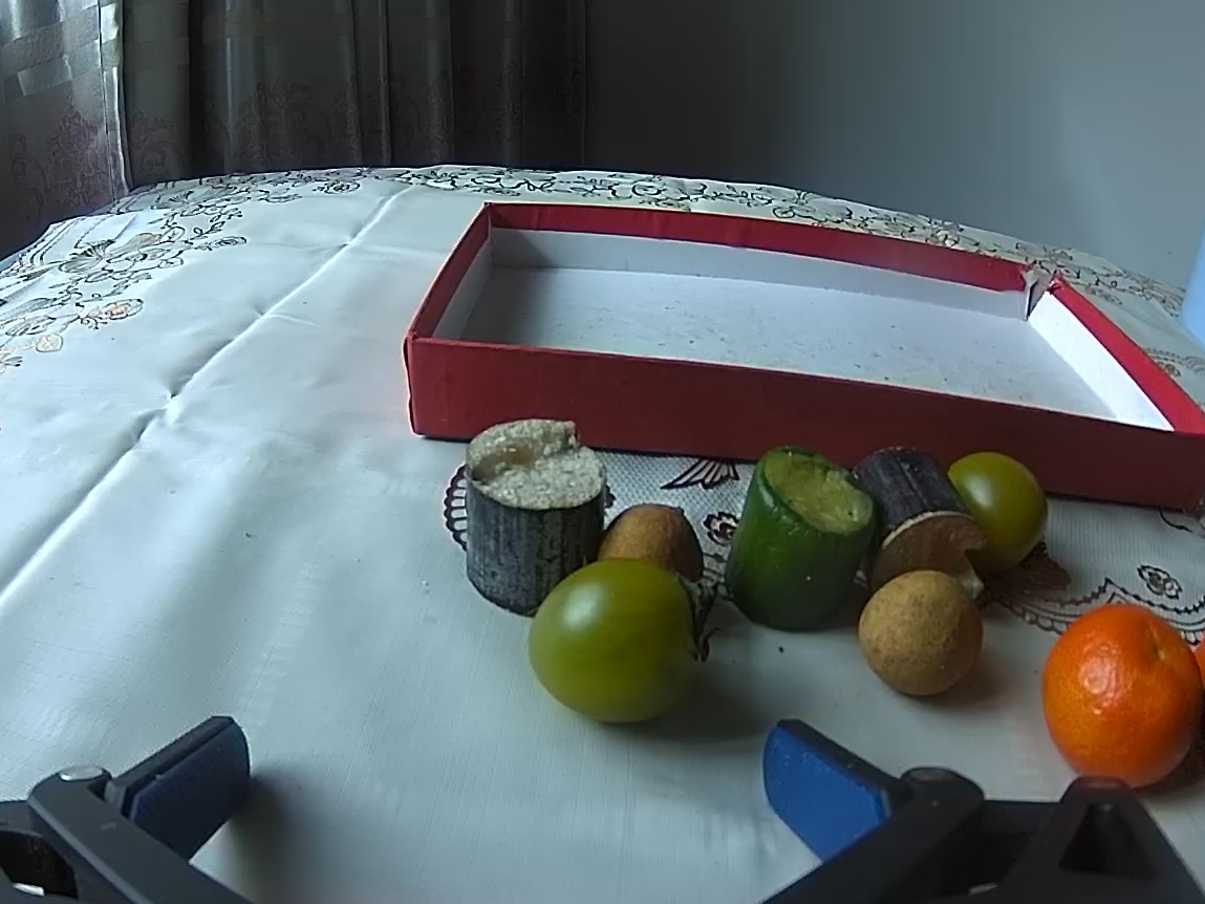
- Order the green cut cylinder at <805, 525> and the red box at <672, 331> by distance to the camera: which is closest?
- The green cut cylinder
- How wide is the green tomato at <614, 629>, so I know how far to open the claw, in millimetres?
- Approx. 32 millimetres
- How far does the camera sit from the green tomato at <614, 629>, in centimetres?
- Approx. 14.5 centimetres
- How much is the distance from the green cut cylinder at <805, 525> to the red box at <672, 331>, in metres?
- Approx. 0.167 metres
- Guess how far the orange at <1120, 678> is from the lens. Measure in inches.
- Approx. 5.1 inches
